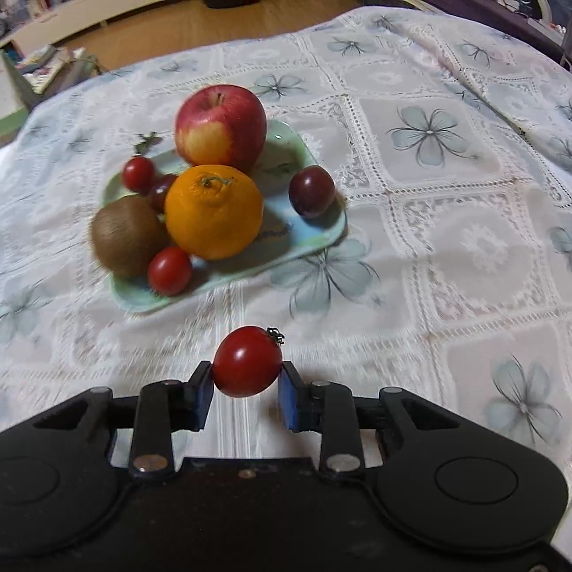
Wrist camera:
need width of the dark red fruit near (x=246, y=364) -> Approximately 0.028 m
Determine whether the kiwi near (x=129, y=235) or the dark red fruit near (x=246, y=364) is closer to the camera. -> The dark red fruit
How far is the dark red fruit near (x=246, y=364) away from the apple near (x=219, y=124)? -> Approximately 0.172 m
